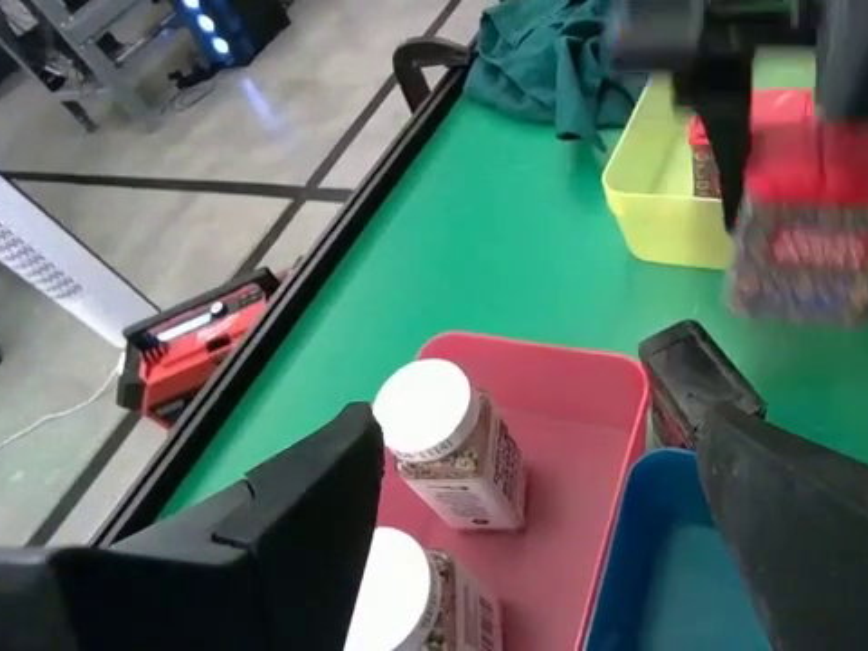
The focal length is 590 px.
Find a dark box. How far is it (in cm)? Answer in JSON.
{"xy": [680, 377], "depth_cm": 25.1}
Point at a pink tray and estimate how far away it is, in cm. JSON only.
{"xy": [597, 391], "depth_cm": 30.9}
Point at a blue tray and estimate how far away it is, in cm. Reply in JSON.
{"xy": [669, 561], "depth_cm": 28.2}
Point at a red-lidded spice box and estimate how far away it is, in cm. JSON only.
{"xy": [827, 216], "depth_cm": 22.7}
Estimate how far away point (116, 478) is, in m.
1.618
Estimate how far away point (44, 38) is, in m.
3.062
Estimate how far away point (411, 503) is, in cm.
33.7
